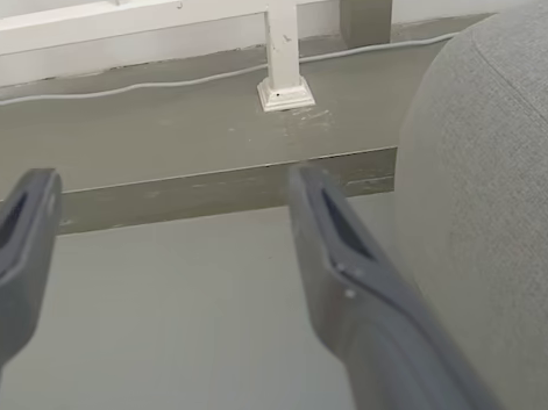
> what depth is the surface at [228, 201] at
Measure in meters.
The depth is 0.76m.
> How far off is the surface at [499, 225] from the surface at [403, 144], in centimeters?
The distance is about 17cm.
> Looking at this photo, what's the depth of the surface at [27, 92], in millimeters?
933mm.
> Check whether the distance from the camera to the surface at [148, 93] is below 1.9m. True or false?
true
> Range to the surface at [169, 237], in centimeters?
The camera is 74cm from the surface at [169, 237].
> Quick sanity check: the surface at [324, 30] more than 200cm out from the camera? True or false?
false
